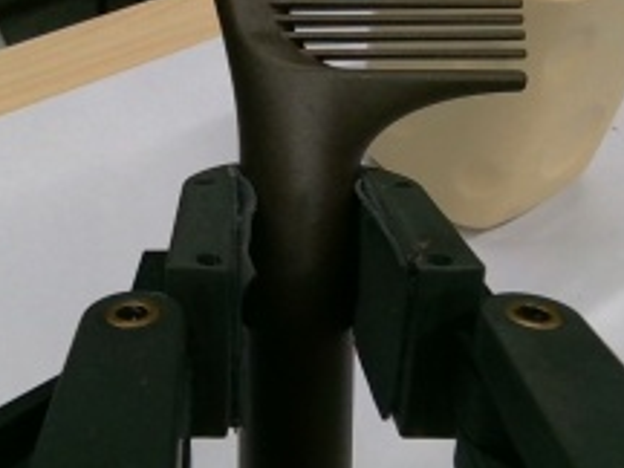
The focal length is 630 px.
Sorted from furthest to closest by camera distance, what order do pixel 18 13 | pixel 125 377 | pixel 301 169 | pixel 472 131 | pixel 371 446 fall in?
pixel 18 13 > pixel 472 131 > pixel 371 446 > pixel 301 169 > pixel 125 377

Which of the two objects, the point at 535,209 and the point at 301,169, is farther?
the point at 535,209

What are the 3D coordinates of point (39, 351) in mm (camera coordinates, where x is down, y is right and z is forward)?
(43, -101, 224)

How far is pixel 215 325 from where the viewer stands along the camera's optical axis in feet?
0.26

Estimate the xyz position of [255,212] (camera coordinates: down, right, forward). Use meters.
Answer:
(-0.003, -0.009, 0.100)

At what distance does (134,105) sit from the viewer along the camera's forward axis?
320mm

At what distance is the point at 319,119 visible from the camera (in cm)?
10.0

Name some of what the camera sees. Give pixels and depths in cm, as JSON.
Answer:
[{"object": "comb", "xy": [299, 206], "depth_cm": 9.9}, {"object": "cream square cup", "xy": [567, 59], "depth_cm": 20.2}]

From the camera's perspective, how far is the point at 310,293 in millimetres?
100

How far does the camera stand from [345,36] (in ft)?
0.34

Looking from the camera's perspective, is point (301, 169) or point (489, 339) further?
point (301, 169)

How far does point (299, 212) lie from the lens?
100mm

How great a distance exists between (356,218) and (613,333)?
0.577ft

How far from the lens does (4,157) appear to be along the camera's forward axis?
11.45 inches

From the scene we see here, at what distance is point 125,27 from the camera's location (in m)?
0.40

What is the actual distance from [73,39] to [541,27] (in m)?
0.31

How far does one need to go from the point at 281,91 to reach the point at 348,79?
0.036 feet

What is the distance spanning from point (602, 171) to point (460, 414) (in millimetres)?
249
